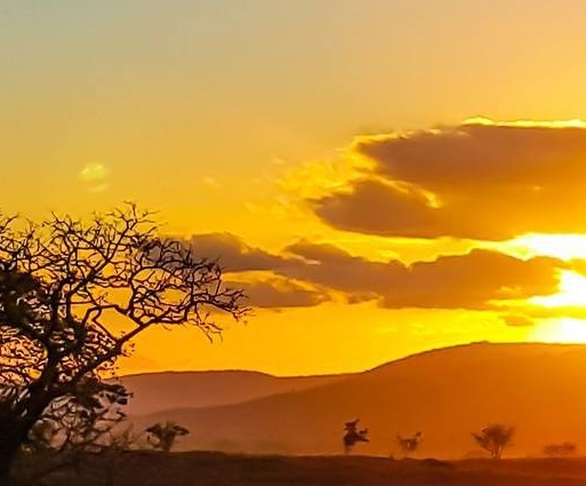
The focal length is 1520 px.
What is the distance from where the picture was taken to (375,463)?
258 feet

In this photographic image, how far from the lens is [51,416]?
119ft

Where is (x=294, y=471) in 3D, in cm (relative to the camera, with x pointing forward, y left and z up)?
(7378, -6, -1099)

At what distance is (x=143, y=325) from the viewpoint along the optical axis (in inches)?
1407

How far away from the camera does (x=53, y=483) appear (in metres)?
65.1

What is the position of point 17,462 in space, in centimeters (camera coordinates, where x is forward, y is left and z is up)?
(3913, 701, -558)

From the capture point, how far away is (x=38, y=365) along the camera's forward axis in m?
38.3

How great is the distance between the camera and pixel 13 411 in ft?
112

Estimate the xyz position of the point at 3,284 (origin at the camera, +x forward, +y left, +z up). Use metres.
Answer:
(43.44, 8.21, -1.16)

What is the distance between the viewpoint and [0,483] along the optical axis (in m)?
33.8

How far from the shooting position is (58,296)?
35625 millimetres

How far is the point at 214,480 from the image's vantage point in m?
71.0
